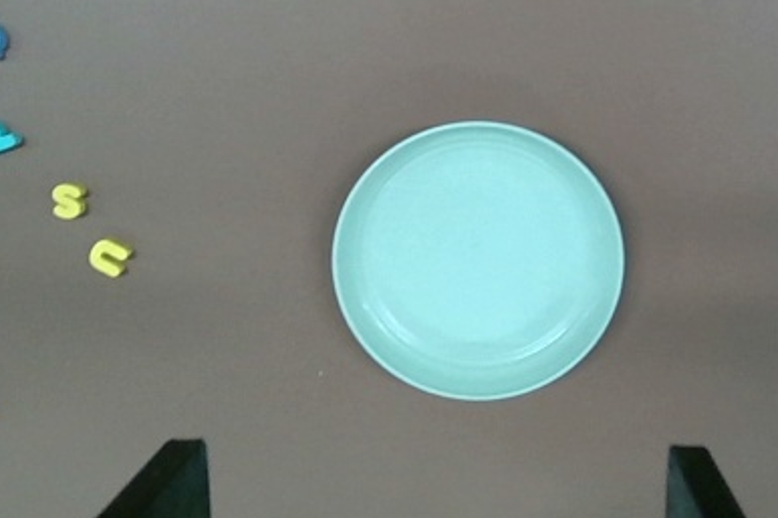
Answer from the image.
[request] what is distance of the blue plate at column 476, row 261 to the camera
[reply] ~21.8 inches
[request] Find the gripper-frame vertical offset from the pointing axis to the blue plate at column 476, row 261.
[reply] down 1.7 inches
